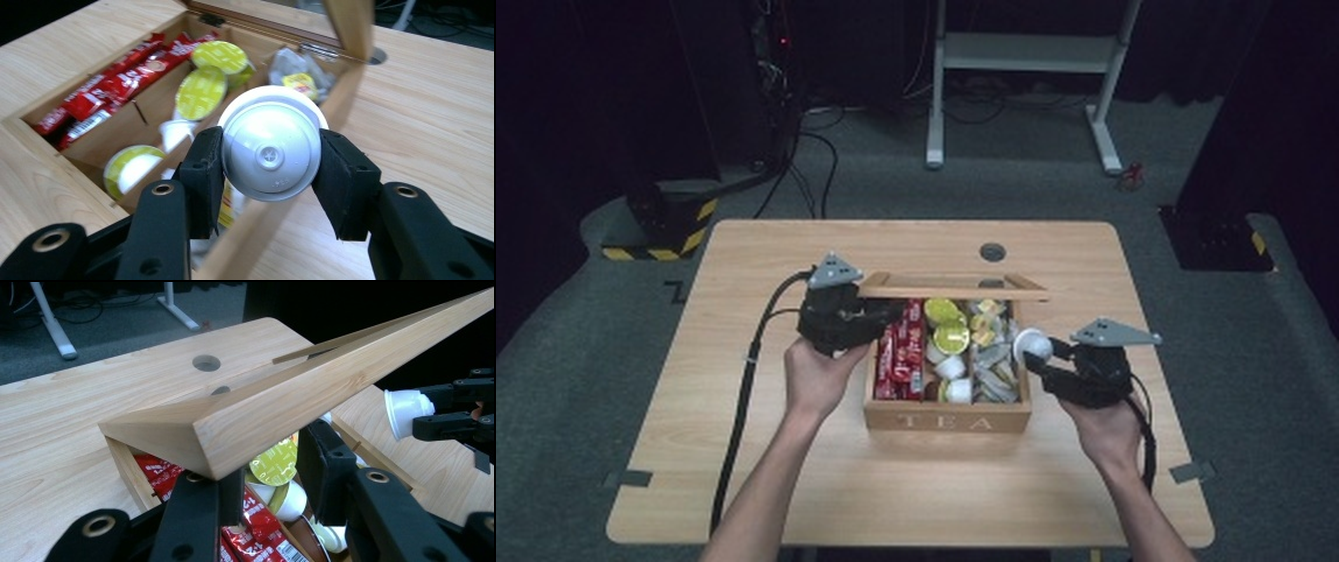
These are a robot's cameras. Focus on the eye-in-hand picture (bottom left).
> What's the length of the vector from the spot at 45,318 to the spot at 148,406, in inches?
62.4 inches
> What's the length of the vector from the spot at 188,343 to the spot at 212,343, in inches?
1.9 inches
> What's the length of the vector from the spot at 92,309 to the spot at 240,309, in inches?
43.1 inches
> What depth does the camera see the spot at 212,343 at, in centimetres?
49.7 centimetres
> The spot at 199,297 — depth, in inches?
83.9 inches
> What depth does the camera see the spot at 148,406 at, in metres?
0.362 metres
